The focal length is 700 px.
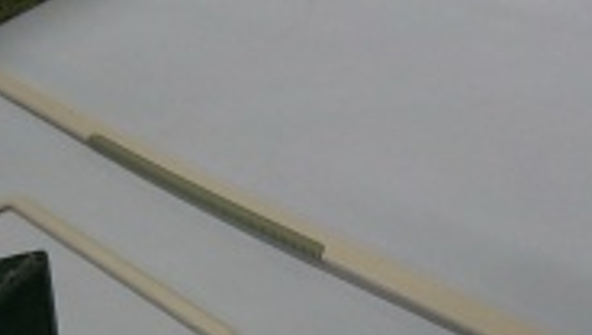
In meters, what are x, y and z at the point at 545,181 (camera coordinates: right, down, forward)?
(0.103, 0.006, 0.285)

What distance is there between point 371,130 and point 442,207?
0.206 feet

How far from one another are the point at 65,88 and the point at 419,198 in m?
0.219

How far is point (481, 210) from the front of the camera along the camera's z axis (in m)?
0.278

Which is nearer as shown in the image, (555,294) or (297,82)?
(555,294)

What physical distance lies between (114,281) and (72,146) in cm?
10.3

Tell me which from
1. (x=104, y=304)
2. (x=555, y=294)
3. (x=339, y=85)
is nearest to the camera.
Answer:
(x=555, y=294)

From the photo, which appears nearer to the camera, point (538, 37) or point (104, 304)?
point (104, 304)

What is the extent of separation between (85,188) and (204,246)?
77mm

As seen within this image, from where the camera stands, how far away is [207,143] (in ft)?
1.116

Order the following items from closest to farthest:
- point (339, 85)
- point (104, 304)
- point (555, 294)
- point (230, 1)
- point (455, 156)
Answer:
point (555, 294) < point (104, 304) < point (455, 156) < point (339, 85) < point (230, 1)

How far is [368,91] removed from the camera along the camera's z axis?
35.4 centimetres

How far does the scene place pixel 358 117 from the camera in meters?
0.339

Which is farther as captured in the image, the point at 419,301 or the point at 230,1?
the point at 230,1

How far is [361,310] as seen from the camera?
0.247 m

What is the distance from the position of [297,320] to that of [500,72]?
17.6cm

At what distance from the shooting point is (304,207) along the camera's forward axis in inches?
11.59

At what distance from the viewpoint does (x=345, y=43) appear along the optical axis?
0.393 meters

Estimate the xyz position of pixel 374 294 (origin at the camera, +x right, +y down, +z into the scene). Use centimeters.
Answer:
(2.9, 4.7, 25.2)

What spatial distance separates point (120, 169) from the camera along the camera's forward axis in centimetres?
33.5

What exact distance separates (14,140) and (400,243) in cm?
21.4

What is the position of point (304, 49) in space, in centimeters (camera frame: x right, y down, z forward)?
(0.5, -6.4, 39.4)

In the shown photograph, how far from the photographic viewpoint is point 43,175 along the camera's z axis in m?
0.340
